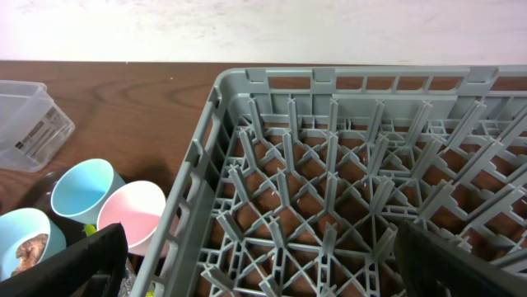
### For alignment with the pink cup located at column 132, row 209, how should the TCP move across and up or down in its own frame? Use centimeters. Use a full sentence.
To center the pink cup located at column 132, row 209 on the tool axis, the gripper moves 15.0 centimeters left and 12.3 centimeters down.

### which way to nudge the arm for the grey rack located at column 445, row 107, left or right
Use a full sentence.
Relative to the end effector, the grey rack located at column 445, row 107 falls on the right.

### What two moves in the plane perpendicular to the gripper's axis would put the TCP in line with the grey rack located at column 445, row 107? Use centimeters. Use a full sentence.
To center the grey rack located at column 445, row 107 on the tool axis, the gripper moves 24.9 centimeters right and 3.0 centimeters down.

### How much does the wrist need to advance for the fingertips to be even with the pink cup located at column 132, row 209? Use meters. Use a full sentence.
Along where the gripper points, the separation between its tips and the pink cup located at column 132, row 209 is 0.179 meters.

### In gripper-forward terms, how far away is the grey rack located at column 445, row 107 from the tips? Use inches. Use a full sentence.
For the fingertips to be even with the grey rack located at column 445, row 107, the arm must advance 11.0 inches.

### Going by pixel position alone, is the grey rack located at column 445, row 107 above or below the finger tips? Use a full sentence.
The grey rack located at column 445, row 107 appears above the finger tips in the frame.

